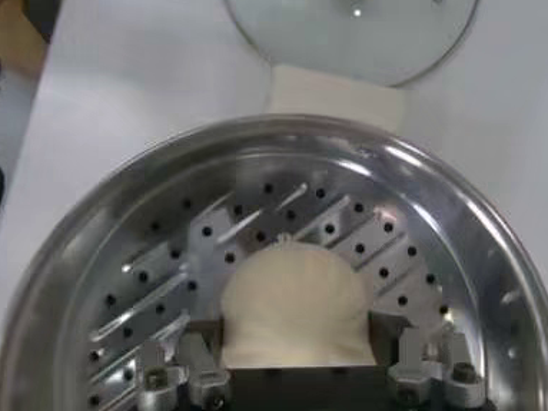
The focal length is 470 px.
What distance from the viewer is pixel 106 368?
0.297 metres

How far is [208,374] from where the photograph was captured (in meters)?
0.153

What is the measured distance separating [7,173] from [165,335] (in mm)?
783

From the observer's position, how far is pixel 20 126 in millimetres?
944

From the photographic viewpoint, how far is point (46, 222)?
0.445 m

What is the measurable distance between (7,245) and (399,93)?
14.74 inches

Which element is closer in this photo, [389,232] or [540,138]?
[389,232]

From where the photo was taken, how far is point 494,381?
27.6 cm

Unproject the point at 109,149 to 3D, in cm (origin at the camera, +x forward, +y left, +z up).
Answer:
(45.7, 15.8, 5.3)

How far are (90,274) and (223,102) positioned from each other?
239 mm

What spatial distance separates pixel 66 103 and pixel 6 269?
0.166m

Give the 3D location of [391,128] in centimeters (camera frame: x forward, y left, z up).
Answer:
(27.0, -6.7, 4.4)

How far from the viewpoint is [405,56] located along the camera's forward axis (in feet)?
1.603

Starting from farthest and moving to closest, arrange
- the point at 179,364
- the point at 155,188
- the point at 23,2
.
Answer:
the point at 23,2, the point at 155,188, the point at 179,364

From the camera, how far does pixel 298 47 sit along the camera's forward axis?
0.480 meters

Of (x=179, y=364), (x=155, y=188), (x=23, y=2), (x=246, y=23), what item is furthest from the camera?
(x=23, y=2)

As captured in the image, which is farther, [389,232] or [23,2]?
[23,2]

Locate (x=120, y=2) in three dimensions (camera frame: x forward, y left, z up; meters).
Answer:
(0.473, 0.151, 0.199)

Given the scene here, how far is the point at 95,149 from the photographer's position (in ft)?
1.497

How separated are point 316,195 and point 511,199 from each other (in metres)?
0.277

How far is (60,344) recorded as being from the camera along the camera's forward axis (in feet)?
0.928

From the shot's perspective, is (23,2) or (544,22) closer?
(544,22)

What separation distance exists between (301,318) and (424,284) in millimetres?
122
